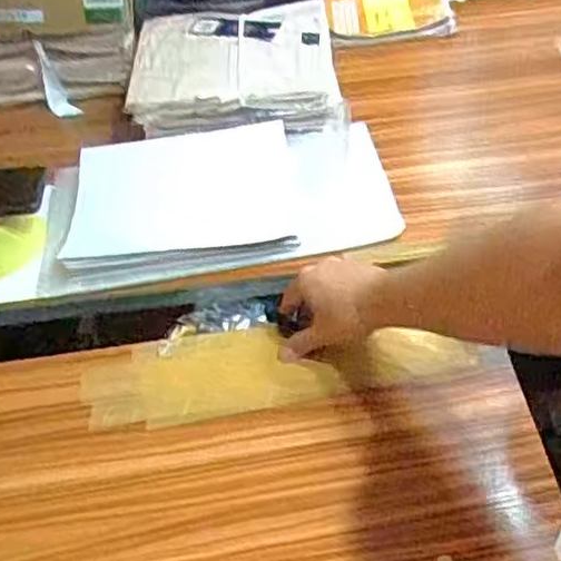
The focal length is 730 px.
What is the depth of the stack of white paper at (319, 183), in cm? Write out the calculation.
Opposite edges: (68, 269), (399, 214)
Actual size ≈ 39.9 cm
Apparent size = √((399 - 68)² + (269 - 214)²) = 336 px
Depth = focal length · actual size / apparent size = 730 · 39.9 / 336 = 86.7 cm
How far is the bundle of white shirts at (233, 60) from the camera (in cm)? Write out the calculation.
Opposite edges: (126, 90), (335, 68)
Actual size ≈ 28.0 cm
Apparent size = √((335 - 126)² + (90 - 68)²) = 210 px
Depth = focal length · actual size / apparent size = 730 · 28.0 / 210 = 97.3 cm
